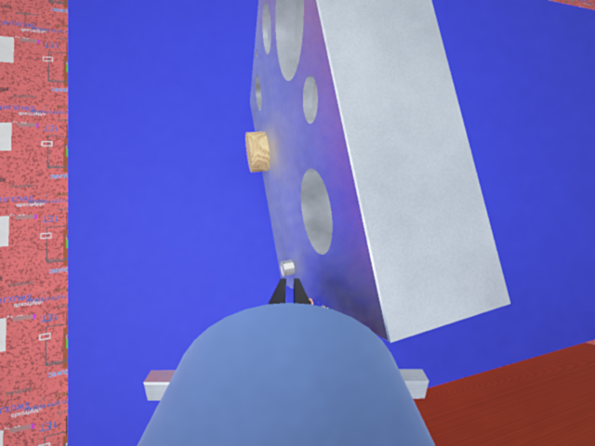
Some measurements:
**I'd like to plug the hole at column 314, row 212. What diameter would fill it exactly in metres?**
0.046 meters

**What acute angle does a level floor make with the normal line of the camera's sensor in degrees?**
74°

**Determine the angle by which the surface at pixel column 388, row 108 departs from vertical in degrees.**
90°

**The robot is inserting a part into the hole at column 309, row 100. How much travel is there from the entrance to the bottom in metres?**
0.005 meters

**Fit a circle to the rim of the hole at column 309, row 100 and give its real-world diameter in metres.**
0.020 meters

